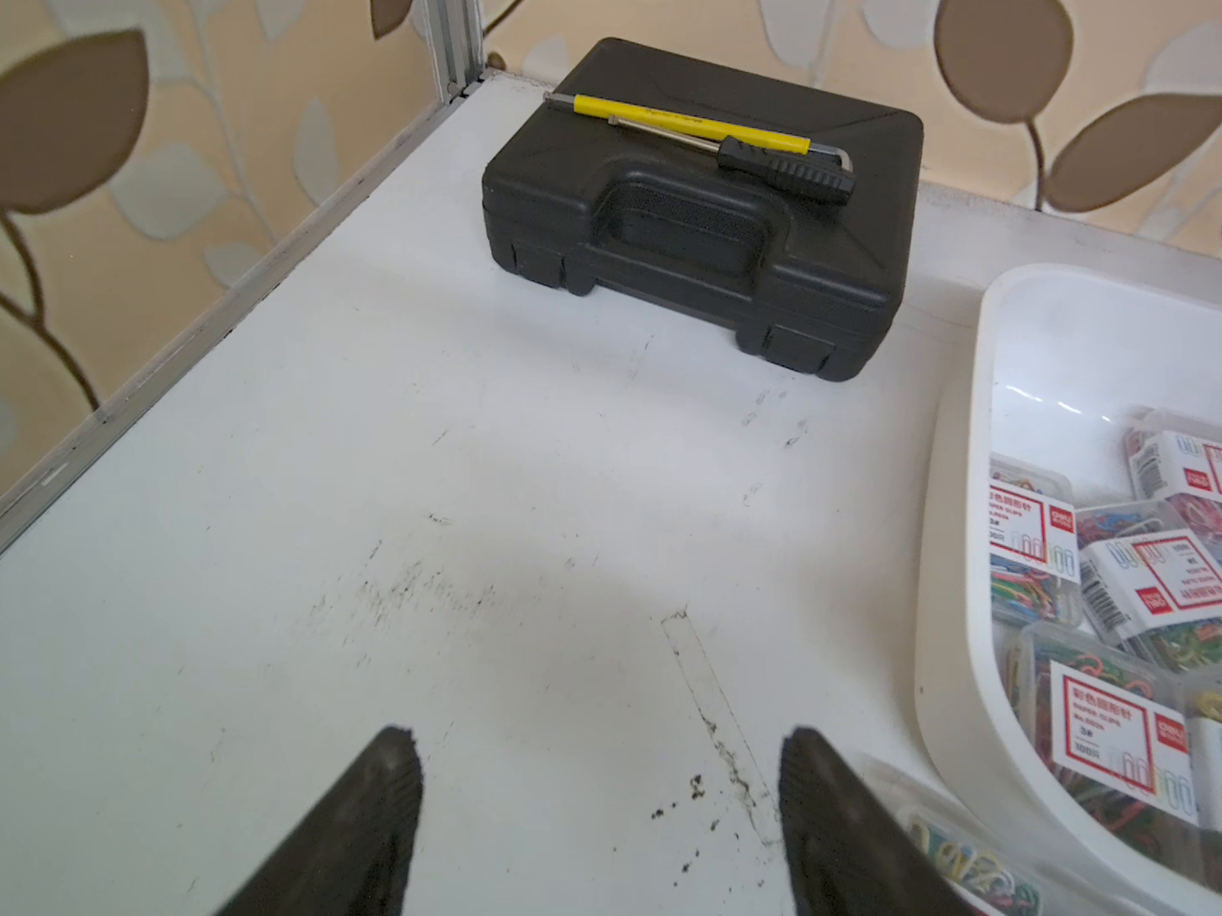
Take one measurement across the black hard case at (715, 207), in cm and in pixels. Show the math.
Real span ≈ 22.4 cm
Edges: (498, 153), (907, 255)
Span in the image = √((907 − 498)² + (255 − 153)²) = 422 px
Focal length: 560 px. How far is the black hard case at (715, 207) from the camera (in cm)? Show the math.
Depth = focal length × real span ÷ span in the image = 560 × 22.4 ÷ 422 = 29.7 cm
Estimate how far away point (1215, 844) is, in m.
0.186
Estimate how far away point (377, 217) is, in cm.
38.6
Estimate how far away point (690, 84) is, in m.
0.367
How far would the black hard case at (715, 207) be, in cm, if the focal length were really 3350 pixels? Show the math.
Depth = focal length × real span ÷ span in the image = 3350 × 22.4 ÷ 422 = 177.8 cm
